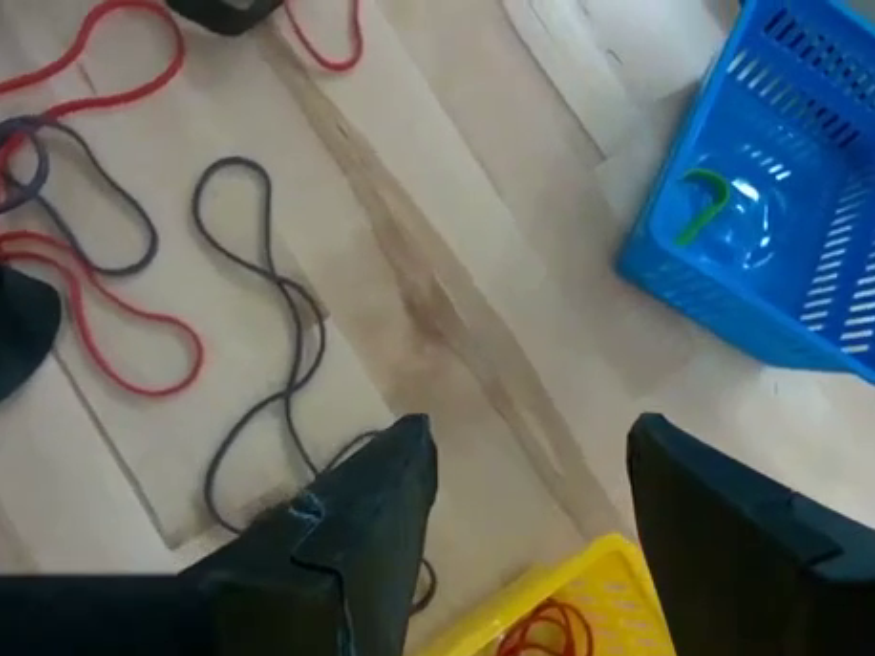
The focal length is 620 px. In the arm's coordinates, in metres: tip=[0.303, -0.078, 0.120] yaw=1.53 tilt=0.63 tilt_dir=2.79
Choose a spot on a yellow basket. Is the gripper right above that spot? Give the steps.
Yellow basket: at (623, 628)
Where the gripper would land: (433, 467)
Gap right in the picture ~ 0.063 m
Gap up in the picture ~ -0.054 m
Picture right, in the arm's axes = (cos(yaw), sin(yaw)) = (cos(1.53), sin(1.53)) = (0.041, 0.999)
Picture up, in the arm's axes = (-sin(yaw), cos(yaw)) = (-0.999, 0.041)
Move = gap right * picture right + gap up * picture up = 0.063 * (0.041, 0.999) + (-0.054) * (-0.999, 0.041) = (0.057, 0.061) m
New position = tip + move = (0.303, -0.078) + (0.057, 0.061) = (0.360, -0.017) m
Distance to move = sqrt(0.057**2 + 0.061**2) = 0.083 m
Lined up (within 0.02 m)? 0.083 >= 0.02, so no
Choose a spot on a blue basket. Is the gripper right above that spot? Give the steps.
Blue basket: at (822, 125)
Where the gripper would land: (433, 467)
Gap right in the picture ~ 0.191 m
Gap up in the picture ~ 0.169 m
Picture right, in the arm's axes = (cos(yaw), sin(yaw)) = (cos(1.53), sin(1.53)) = (0.041, 0.999)
Picture up, in the arm's axes = (-sin(yaw), cos(yaw)) = (-0.999, 0.041)
Move = gap right * picture right + gap up * picture up = 0.191 * (0.041, 0.999) + 0.169 * (-0.999, 0.041) = (-0.161, 0.198) m
New position = tip + move = (0.303, -0.078) + (-0.161, 0.198) = (0.142, 0.120) m
Distance to move = sqrt((-0.161)**2 + 0.198**2) = 0.255 m
Lined up (within 0.02 m)? 0.255 >= 0.02, so no
